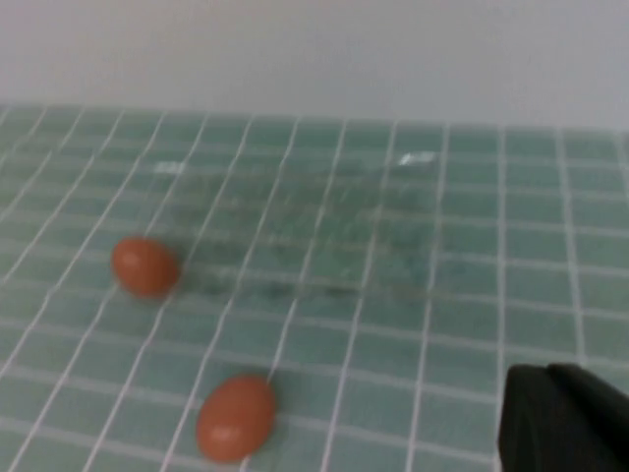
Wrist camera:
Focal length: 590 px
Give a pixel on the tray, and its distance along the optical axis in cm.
345,236, 47.1 cm
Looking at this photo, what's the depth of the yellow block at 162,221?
Not in view
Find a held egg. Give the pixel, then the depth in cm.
Not in the image
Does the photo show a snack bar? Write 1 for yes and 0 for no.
0
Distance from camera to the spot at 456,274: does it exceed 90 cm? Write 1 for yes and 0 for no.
0
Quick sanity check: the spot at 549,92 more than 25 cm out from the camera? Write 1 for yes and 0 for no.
1
